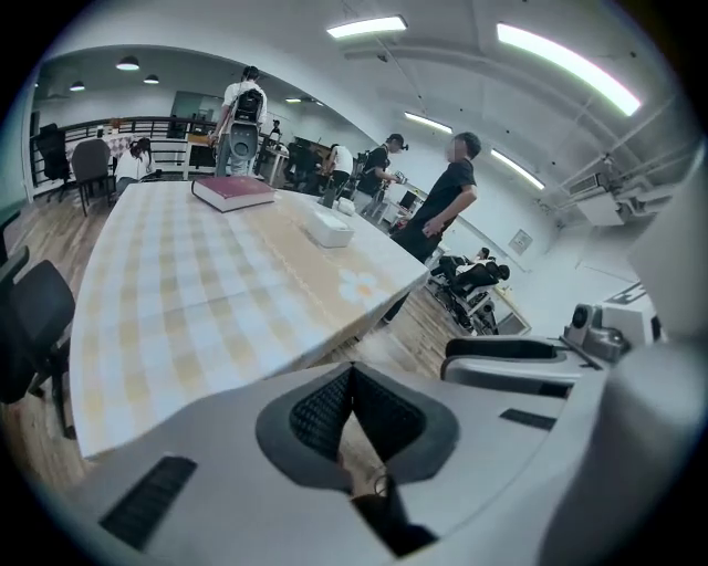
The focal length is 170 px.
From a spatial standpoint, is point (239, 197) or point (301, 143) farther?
point (301, 143)

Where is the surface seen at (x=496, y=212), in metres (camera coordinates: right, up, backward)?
(3.457, 1.681, -3.143)

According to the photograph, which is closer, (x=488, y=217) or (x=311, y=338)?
(x=311, y=338)

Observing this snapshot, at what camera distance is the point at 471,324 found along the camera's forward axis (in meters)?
2.446

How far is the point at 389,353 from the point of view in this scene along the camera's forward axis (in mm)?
1343

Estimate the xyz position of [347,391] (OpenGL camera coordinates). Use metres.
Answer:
(-0.004, -0.071, -0.096)

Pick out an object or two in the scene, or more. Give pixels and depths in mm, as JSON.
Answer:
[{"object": "tissue holder", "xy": [329, 227], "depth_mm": 491}]

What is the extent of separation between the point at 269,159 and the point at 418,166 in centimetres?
379.6

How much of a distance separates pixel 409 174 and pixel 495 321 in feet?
14.187

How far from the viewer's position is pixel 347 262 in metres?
0.515

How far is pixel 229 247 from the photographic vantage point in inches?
12.50

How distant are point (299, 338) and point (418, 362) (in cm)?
150.3

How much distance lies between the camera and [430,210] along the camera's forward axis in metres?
1.056

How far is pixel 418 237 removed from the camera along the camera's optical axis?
110.4cm

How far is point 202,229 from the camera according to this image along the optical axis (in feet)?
1.022

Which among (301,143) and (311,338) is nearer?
(311,338)

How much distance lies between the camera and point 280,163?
297.8 centimetres

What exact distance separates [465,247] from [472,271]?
1629 millimetres
